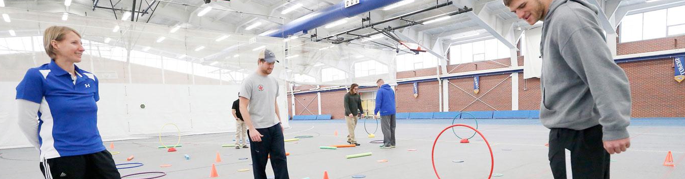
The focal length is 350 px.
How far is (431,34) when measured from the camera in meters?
22.2

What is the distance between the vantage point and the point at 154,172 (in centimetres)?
545

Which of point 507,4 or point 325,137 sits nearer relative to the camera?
point 507,4

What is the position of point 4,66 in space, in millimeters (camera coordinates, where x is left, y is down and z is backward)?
(10565, -703, -11101)

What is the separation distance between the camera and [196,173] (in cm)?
551

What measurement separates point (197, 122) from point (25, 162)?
23.3 ft

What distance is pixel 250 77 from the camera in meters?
3.53

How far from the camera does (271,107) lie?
356 cm

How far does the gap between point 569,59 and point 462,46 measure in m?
22.6

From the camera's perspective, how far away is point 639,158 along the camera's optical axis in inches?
212

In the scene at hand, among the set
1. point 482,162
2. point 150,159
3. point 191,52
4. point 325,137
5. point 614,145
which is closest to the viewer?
point 614,145

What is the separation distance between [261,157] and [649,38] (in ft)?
64.5

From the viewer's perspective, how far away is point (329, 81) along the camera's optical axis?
18726 mm

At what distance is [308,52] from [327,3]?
8.52 feet

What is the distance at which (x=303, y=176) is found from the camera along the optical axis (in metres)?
4.97

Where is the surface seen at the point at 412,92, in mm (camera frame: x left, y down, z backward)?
(-5120, 204, -25219)

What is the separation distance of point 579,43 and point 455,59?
2278 centimetres

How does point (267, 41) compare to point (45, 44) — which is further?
point (267, 41)

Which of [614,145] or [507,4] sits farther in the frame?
[507,4]

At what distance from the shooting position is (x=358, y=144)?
8.75 meters

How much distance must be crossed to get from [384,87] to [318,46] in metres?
8.71

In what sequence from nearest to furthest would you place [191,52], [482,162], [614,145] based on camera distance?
[614,145], [482,162], [191,52]

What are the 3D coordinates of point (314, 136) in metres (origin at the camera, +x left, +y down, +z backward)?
(0.98, 1.67, -12.28)
